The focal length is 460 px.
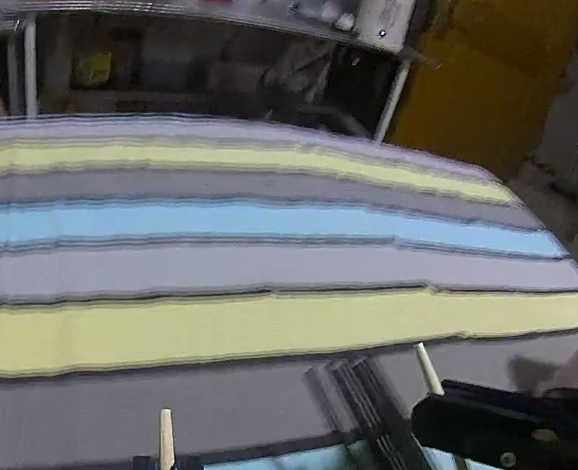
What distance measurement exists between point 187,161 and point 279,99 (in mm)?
1191

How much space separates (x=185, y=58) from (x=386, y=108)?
2.055 feet

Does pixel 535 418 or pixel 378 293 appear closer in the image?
pixel 535 418

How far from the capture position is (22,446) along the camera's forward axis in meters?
0.161

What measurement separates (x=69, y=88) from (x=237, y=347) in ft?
4.142

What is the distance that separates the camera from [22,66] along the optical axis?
0.883 meters

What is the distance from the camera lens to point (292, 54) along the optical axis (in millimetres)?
1476

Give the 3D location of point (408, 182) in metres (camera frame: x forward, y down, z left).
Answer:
(0.513, -0.063, -0.136)

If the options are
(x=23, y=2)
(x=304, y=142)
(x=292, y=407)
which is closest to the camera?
(x=292, y=407)

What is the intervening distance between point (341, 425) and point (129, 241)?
0.176 m

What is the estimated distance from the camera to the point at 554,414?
0.421 feet

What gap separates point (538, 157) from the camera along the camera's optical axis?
3.283m

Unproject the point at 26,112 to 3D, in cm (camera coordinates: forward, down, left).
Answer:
(95.3, -32.6, 58.9)

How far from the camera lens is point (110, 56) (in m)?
1.248

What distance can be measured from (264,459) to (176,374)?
0.205 feet

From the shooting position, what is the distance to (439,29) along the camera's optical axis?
4.448 ft

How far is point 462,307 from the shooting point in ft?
1.153

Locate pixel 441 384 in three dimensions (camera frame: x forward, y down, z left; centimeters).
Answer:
(15.8, 5.0, -5.8)

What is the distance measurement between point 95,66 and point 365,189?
1.099 metres

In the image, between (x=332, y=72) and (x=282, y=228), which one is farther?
(x=332, y=72)

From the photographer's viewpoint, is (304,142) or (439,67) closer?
(304,142)

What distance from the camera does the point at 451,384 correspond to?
15.5 centimetres

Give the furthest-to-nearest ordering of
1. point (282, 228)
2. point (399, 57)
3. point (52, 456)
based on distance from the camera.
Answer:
point (399, 57)
point (282, 228)
point (52, 456)
